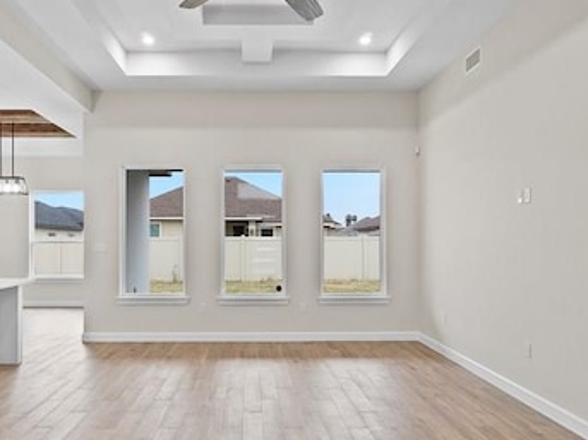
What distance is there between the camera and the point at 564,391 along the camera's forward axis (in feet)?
12.6

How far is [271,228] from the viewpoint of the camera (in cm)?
722

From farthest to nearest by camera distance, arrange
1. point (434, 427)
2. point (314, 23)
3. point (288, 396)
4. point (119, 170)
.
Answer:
point (119, 170) → point (314, 23) → point (288, 396) → point (434, 427)

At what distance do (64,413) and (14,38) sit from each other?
318cm

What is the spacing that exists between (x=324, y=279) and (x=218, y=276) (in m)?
1.34

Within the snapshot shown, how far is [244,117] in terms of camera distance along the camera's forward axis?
23.3 feet

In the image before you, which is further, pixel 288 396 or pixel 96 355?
pixel 96 355

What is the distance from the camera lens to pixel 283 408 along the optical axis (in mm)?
4132

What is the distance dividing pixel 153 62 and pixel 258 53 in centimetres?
125

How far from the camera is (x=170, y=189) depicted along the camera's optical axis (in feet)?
23.9

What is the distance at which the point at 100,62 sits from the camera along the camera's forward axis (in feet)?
19.2

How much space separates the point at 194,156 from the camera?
702 centimetres

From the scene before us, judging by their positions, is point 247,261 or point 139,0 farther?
point 247,261

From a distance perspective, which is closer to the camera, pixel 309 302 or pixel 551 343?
pixel 551 343

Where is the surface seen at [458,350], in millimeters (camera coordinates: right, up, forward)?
(1671, -1340, 5795)

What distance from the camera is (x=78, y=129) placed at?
25.3 feet

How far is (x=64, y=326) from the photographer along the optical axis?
27.1ft

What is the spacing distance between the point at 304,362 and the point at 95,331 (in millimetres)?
2782

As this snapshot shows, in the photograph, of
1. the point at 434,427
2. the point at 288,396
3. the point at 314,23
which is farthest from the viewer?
the point at 314,23

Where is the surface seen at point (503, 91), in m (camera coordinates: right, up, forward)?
(1.75, 1.08, 4.90)

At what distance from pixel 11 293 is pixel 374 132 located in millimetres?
4630

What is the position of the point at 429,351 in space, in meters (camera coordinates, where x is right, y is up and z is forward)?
(1.52, -1.50, 6.39)

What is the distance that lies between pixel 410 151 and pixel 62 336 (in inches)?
204
